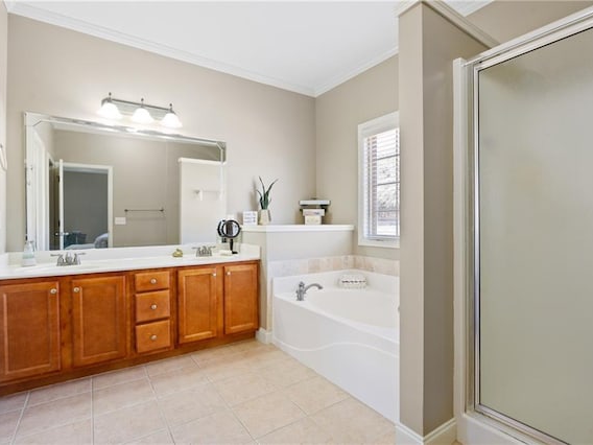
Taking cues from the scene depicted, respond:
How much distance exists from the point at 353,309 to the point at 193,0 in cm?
292

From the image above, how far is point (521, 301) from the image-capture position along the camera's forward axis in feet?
5.14

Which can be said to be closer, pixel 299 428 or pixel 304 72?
pixel 299 428

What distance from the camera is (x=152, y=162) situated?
10.3ft

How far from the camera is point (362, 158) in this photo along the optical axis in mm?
3432

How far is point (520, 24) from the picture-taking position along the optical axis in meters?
2.17

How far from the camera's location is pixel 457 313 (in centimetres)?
171

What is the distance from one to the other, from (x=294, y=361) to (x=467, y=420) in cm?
135

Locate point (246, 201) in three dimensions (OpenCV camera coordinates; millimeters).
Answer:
(-556, -242, 3639)

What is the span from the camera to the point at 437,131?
5.37ft

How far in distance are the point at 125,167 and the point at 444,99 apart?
8.87ft

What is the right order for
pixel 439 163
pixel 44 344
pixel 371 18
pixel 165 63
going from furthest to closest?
pixel 165 63 > pixel 371 18 > pixel 44 344 > pixel 439 163

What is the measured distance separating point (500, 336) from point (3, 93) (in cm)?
365

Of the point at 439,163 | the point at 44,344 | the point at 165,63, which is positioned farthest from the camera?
the point at 165,63

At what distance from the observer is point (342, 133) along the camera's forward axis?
146 inches

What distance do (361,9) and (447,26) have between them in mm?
1107

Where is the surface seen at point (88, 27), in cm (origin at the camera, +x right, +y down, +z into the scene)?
(-178, -166, 277)

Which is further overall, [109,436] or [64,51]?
[64,51]

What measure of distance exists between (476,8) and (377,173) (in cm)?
153

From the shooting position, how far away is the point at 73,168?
2.78 metres

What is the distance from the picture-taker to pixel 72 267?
2.42 meters

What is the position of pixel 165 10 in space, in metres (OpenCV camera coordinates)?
(-1.04, -1.68, 2.57)

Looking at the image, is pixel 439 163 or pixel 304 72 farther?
pixel 304 72
